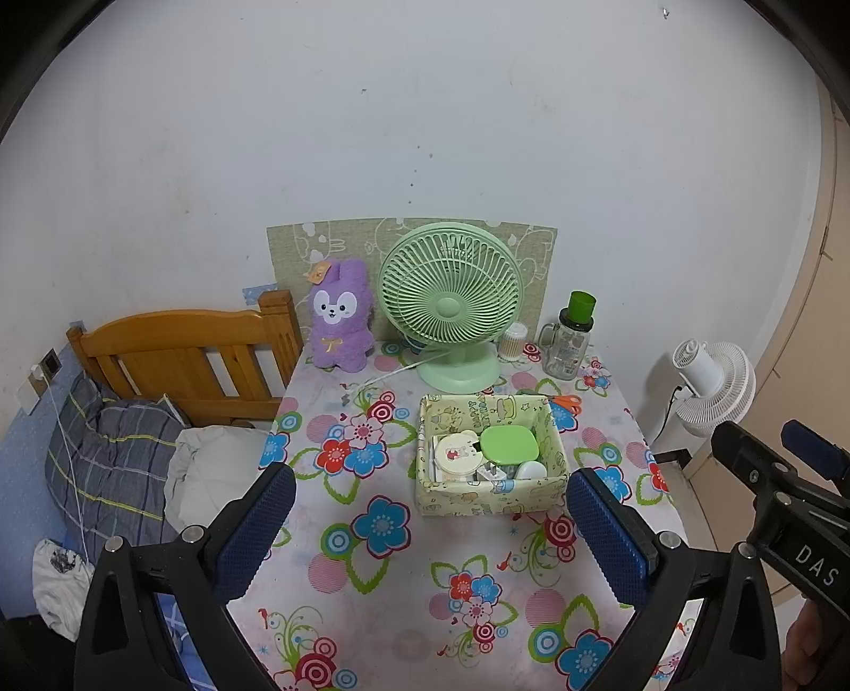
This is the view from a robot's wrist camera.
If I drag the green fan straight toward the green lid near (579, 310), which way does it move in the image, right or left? right
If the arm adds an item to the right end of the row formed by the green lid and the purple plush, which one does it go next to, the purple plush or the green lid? the green lid
